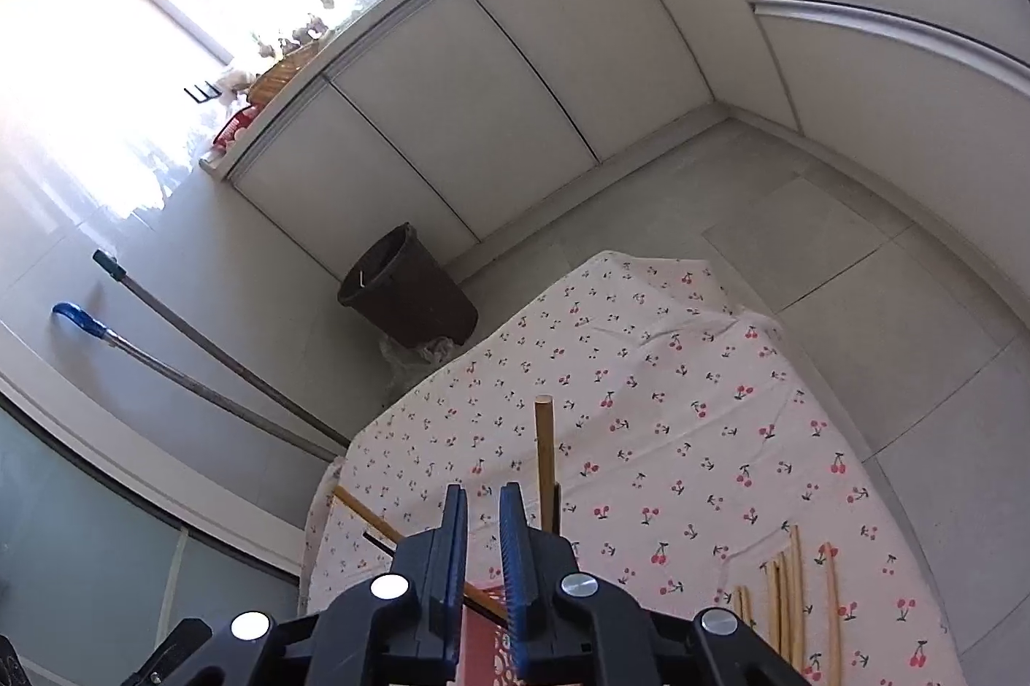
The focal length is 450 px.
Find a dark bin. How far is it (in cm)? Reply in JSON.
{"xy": [398, 284], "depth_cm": 98.5}
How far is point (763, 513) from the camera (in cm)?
26.4
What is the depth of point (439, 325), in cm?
108.0
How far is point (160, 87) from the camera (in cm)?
87.0
